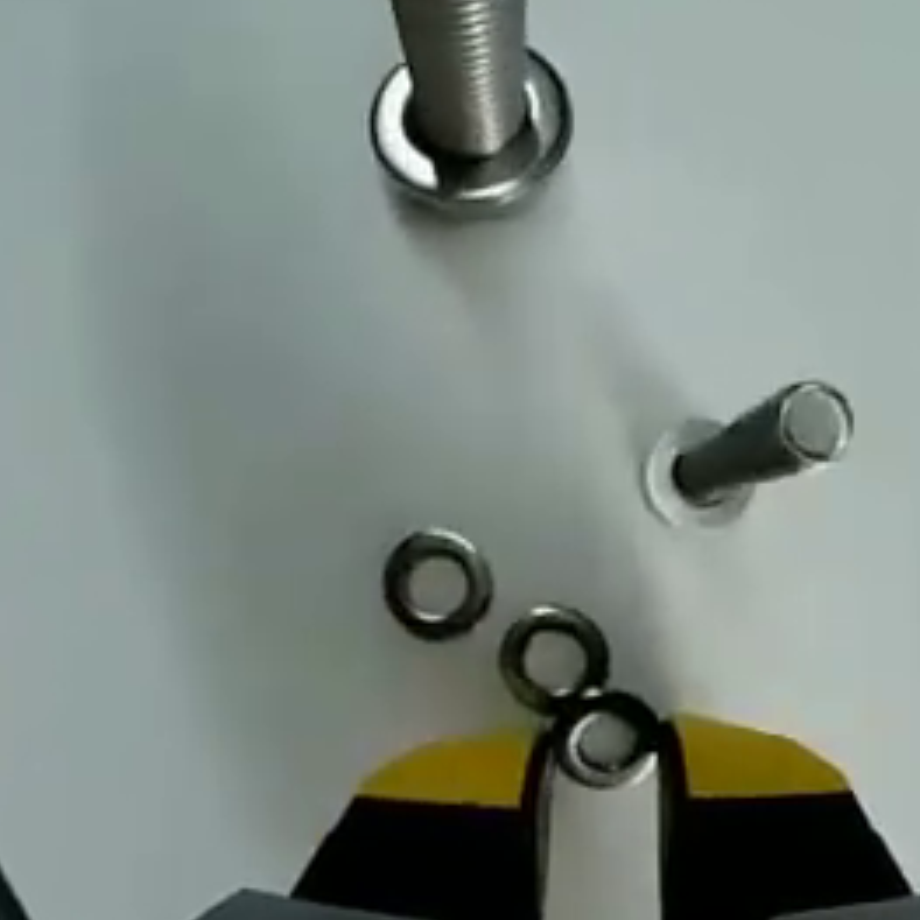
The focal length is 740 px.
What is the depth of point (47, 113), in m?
0.139
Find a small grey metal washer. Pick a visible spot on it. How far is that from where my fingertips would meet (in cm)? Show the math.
Where the fingertips would meet: at (635, 699), depth: about 12.8 cm
Small grey metal washer: at (428, 547), depth: about 12.5 cm
Forward = object depth - fingertip depth = 12.5 - 12.8 = -0.3 cm
Right of the fingertips: about -3.6 cm
Down from the fingertips: about -2.9 cm
Straight-line distance = sqrt(forward^2 + right^2 + down^2) = sqrt((-0.3)^2 + (-3.6)^2 + (-2.9)^2) = 4.6 cm
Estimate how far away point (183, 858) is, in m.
0.110
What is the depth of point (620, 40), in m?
0.148
